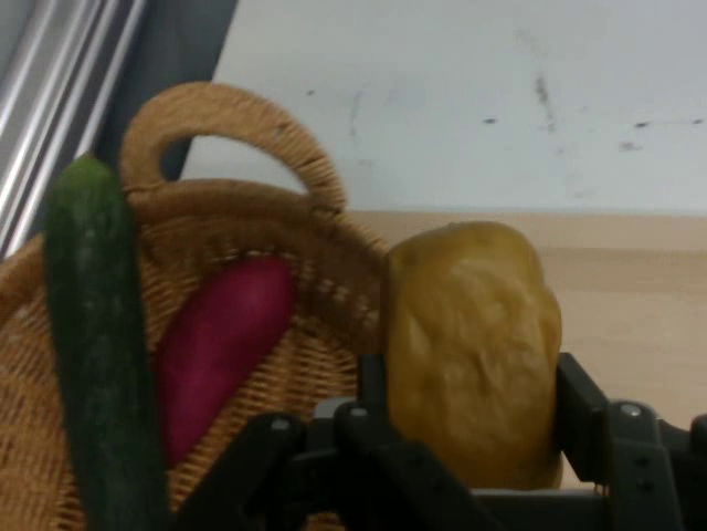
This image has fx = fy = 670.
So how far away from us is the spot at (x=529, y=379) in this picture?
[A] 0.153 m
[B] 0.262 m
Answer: [A] 0.153 m
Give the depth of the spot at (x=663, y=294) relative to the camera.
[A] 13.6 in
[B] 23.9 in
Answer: [A] 13.6 in
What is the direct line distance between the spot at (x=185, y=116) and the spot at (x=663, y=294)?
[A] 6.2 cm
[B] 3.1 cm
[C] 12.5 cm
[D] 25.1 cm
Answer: [D] 25.1 cm
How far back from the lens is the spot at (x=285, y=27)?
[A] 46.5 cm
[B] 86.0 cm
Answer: [A] 46.5 cm
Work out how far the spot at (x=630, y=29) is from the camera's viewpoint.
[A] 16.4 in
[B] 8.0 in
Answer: [A] 16.4 in
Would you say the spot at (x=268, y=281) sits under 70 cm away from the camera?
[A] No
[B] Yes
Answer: [B] Yes
